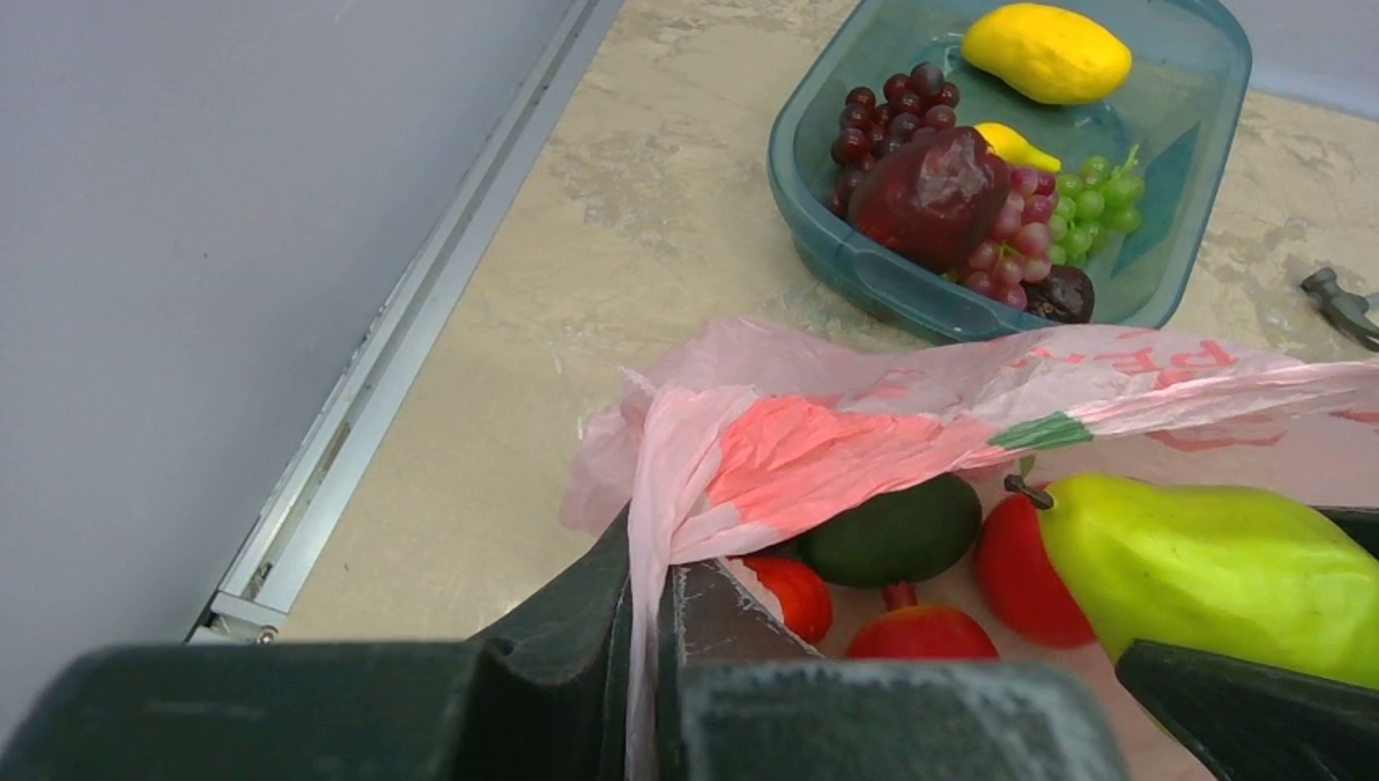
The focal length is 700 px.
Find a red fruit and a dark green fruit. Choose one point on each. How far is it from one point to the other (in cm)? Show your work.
Red fruit: at (1022, 586), depth ~ 32.1 cm
Dark green fruit: at (893, 541), depth ~ 33.8 cm
Gap across the image ~ 5.8 cm
Depth gap = 33.8 - 32.1 = 1.7 cm
Total distance = sqrt(gap across the image**2 + depth gap**2) = sqrt(5.8**2 + 1.7**2) = 6.0 cm
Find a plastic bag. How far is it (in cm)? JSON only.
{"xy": [773, 423], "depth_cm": 13.0}
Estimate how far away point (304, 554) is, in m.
0.382
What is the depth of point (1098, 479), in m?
0.181
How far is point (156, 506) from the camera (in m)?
0.343
